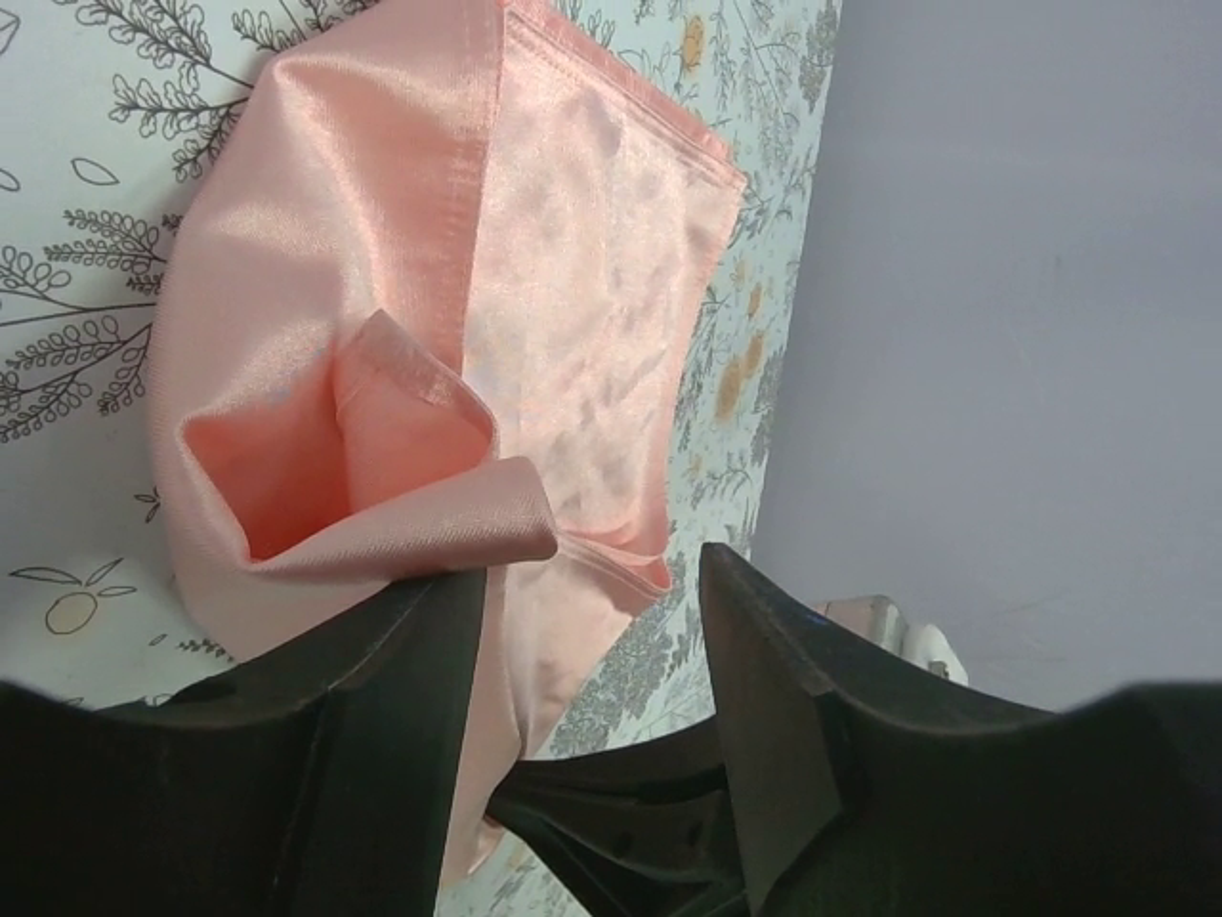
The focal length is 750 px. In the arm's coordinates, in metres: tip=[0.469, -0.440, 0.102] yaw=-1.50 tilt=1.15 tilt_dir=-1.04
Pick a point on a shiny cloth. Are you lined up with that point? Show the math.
Shiny cloth: at (455, 230)
Where the gripper would land if lowered vertically: (356, 489)
Offset right in the image ≈ 0.037 m
Offset up in the image ≈ 0.054 m
Image right, in the arm's axes = (cos(yaw), sin(yaw)) = (cos(-1.50), sin(-1.50)) = (0.071, -0.997)
Image up, in the arm's axes = (-sin(yaw), cos(yaw)) = (0.997, 0.071)
Move = offset right × image right + offset up × image up = 0.037 × (0.071, -0.997) + 0.054 × (0.997, 0.071) = (0.056, -0.033) m
Goal = tip + move = (0.469, -0.440) + (0.056, -0.033) = (0.525, -0.473) m
Distance to move = √(0.056² + (-0.033)²) = 0.065 m
Lined up (within 0.02 m)? 0.065 ≥ 0.02, so no
